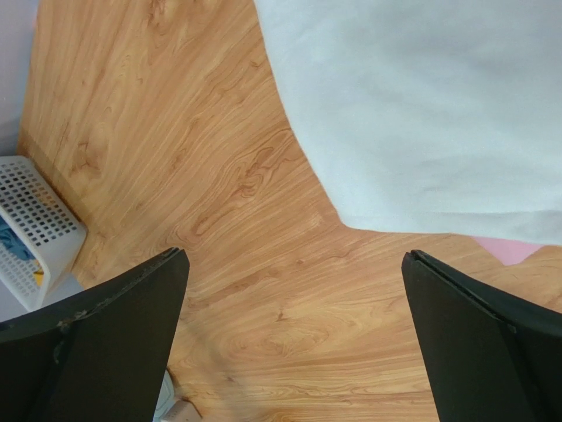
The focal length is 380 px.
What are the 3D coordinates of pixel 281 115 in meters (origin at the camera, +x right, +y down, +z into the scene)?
(0.001, -0.086, 0.343)

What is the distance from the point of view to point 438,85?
20.4 cm

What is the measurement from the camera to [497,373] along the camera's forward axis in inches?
3.04

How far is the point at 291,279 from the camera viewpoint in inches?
17.53

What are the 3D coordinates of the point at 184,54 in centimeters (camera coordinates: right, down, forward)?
(-9.5, -15.5, 37.7)

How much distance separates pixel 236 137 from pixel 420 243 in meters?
0.207

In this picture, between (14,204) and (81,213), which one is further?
(81,213)

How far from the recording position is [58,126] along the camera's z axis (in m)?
0.602

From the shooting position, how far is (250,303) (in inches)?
20.57

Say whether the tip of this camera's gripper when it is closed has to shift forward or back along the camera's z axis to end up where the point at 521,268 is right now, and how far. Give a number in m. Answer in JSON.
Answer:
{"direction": "forward", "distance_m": 0.130}

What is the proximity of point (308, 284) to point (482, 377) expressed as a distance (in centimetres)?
35.2

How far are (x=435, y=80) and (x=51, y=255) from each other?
0.668m

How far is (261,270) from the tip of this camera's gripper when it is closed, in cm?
32.7

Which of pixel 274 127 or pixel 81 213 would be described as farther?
pixel 81 213

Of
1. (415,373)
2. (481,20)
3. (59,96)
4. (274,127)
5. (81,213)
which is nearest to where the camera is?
(481,20)

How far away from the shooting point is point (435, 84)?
0.670 ft

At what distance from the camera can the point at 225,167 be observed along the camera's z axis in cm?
42.0

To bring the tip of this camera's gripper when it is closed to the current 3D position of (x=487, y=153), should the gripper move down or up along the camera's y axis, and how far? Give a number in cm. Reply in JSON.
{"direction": "up", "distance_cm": 4.7}

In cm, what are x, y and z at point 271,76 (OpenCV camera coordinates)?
(-0.8, -11.7, 32.9)

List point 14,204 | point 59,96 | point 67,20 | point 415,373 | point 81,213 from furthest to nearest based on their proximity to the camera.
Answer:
point 81,213, point 14,204, point 59,96, point 67,20, point 415,373

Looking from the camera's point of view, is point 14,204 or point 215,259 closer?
point 215,259

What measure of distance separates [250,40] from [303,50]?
0.333 ft

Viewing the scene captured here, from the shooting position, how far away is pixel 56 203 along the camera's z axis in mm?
709

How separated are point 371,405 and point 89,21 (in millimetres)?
574

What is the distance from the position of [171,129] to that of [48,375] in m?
0.402

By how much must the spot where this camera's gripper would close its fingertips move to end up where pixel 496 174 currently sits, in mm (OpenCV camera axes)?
(110, -36, 47)

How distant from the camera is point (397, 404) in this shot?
1.454ft
